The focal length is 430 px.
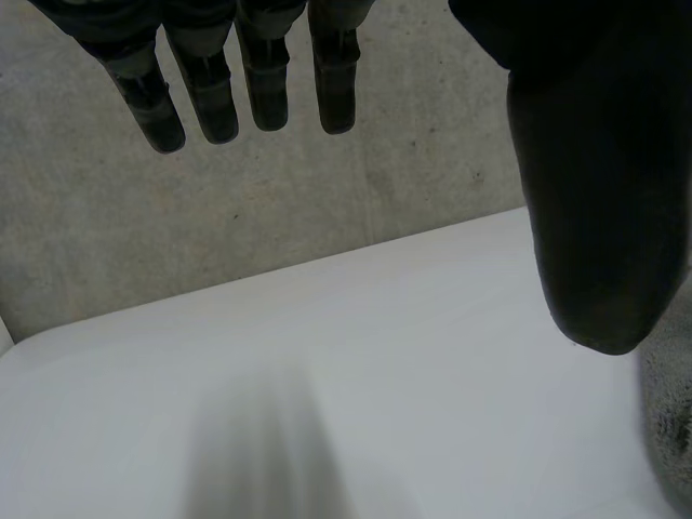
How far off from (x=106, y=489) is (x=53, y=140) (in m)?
0.500

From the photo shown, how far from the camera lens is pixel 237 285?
0.656m

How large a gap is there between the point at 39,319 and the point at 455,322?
611mm

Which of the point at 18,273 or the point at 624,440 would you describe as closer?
the point at 624,440

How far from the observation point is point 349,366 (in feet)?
1.218

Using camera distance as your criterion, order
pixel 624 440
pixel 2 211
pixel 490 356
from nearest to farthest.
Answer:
pixel 624 440
pixel 490 356
pixel 2 211

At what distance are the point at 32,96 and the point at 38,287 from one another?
0.267 m

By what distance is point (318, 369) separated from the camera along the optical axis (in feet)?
1.228

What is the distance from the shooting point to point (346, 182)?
27.39 inches

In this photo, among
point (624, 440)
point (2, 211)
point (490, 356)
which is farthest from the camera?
point (2, 211)

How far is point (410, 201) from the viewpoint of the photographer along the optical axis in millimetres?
733

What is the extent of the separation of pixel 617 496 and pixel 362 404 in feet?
0.539

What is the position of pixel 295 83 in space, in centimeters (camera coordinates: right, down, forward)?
(-7.7, -27.0, 63.5)

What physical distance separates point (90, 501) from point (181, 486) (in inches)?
2.40

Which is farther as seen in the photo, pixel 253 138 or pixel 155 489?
pixel 253 138

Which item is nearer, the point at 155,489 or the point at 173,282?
the point at 155,489

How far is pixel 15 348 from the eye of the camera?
58.3cm

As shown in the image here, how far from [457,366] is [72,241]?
1.885ft

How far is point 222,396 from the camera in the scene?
360mm

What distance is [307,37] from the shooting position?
2.041 ft

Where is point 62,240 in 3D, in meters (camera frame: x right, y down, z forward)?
(-0.415, -0.033, 0.614)

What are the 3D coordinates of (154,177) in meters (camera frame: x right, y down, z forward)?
(-0.284, -0.126, 0.622)

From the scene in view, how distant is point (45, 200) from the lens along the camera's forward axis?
59.5 centimetres
